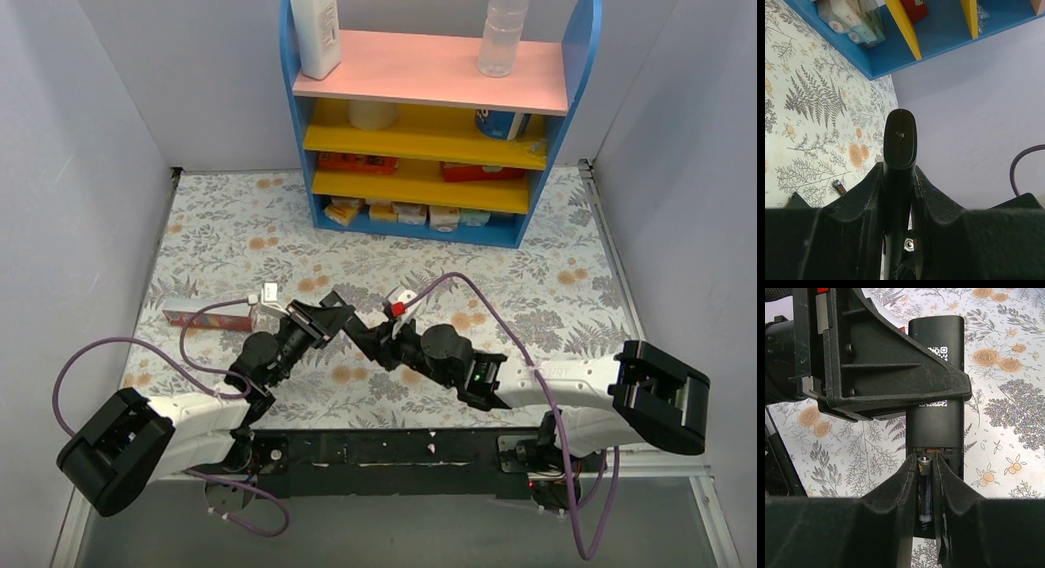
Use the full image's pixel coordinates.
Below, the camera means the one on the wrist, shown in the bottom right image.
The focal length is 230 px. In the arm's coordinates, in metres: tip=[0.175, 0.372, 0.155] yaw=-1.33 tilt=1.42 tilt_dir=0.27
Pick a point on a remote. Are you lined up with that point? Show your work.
Remote: at (936, 425)
Going straight down, the gripper lands at: (925, 460)
Error right in the picture ≈ 0.009 m
Error up in the picture ≈ 0.018 m
Picture right, in the arm's axes = (cos(yaw), sin(yaw)) = (cos(-1.33), sin(-1.33)) = (0.238, -0.971)
Picture up, in the arm's axes = (-sin(yaw), cos(yaw)) = (0.971, 0.238)
Move = error right × picture right + error up × picture up = 0.009 × (0.238, -0.971) + 0.018 × (0.971, 0.238) = (0.020, -0.004) m
Goal = tip + move = (0.175, 0.372) + (0.020, -0.004) = (0.195, 0.368) m
Distance to move = √(0.020² + (-0.004)²) = 0.02040 m
Lined up (within 0.02 m)? 0.02040 ≥ 0.02, so no
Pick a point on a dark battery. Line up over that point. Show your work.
Dark battery: at (925, 489)
Going straight down, the gripper lands at: (925, 460)
Error right in the picture ≈ 0.000 m
Error up in the picture ≈ -0.020 m
Picture right, in the arm's axes = (cos(yaw), sin(yaw)) = (cos(-1.33), sin(-1.33)) = (0.238, -0.971)
Picture up, in the arm's axes = (-sin(yaw), cos(yaw)) = (0.971, 0.238)
Move = error right × picture right + error up × picture up = 0.000 × (0.238, -0.971) + (-0.020) × (0.971, 0.238) = (-0.019, -0.005) m
Goal = tip + move = (0.175, 0.372) + (-0.019, -0.005) = (0.156, 0.367) m
Distance to move = √((-0.019)² + (-0.005)²) = 0.01965 m
Lined up before the move (within 0.02 m)? 0.01965 < 0.02, so yes
